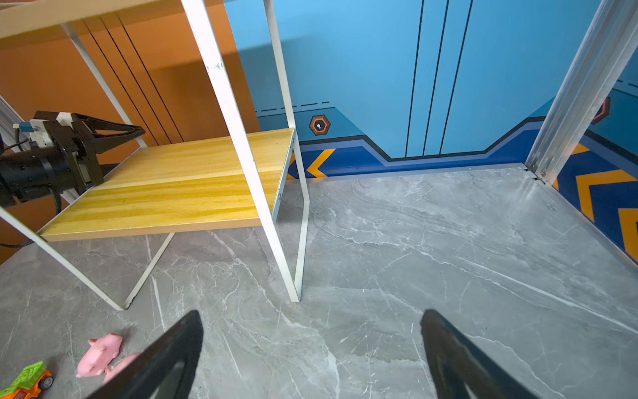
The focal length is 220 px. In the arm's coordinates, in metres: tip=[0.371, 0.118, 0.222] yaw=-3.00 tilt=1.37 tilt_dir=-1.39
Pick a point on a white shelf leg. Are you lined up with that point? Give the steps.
White shelf leg: at (211, 49)
Spot straight below the gripper: below the image
Gap right in the image ≈ -0.048 m
Gap up in the image ≈ 0.124 m
Image right, in the arm's axes = (cos(yaw), sin(yaw)) = (cos(-3.00), sin(-3.00)) = (-0.990, -0.141)
Image up, in the arm's axes = (-sin(yaw), cos(yaw)) = (0.141, -0.990)
Move = gap right · image right + gap up · image up = -0.048 · (-0.990, -0.141) + 0.124 · (0.141, -0.990) = (0.065, -0.116) m
Goal = tip + move = (0.371, 0.118) + (0.065, -0.116) = (0.436, 0.002) m
Distance to move = √(0.065² + (-0.116)²) = 0.133 m
Lined up (within 0.02 m)? 0.133 ≥ 0.02, so no
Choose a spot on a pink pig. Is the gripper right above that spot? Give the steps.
Pink pig: at (103, 352)
Spot straight below the gripper: below the image
Gap right in the image ≈ -0.303 m
Gap up in the image ≈ 0.066 m
Image right, in the arm's axes = (cos(yaw), sin(yaw)) = (cos(-3.00), sin(-3.00)) = (-0.990, -0.141)
Image up, in the arm's axes = (-sin(yaw), cos(yaw)) = (0.141, -0.990)
Move = gap right · image right + gap up · image up = -0.303 · (-0.990, -0.141) + 0.066 · (0.141, -0.990) = (0.309, -0.023) m
Goal = tip + move = (0.371, 0.118) + (0.309, -0.023) = (0.680, 0.095) m
Distance to move = √(0.309² + (-0.023)²) = 0.310 m
Lined up (within 0.02 m)? 0.310 ≥ 0.02, so no
